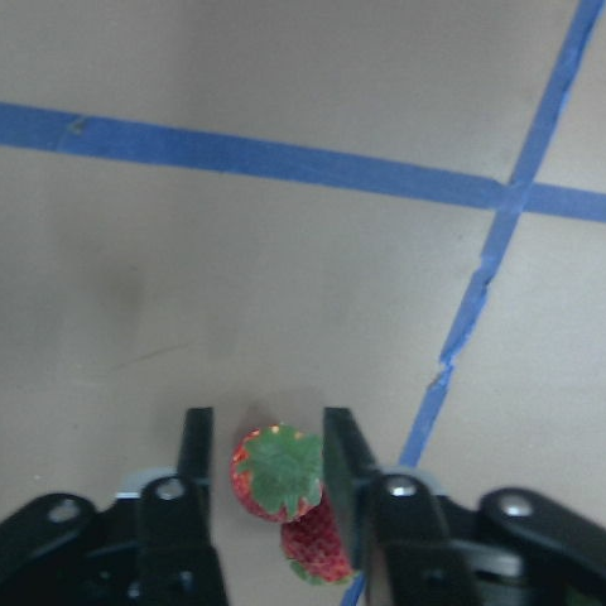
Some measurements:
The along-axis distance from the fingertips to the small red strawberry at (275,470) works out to 1.8 cm.
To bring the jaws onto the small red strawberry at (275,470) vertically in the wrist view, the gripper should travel 1.7 cm down.
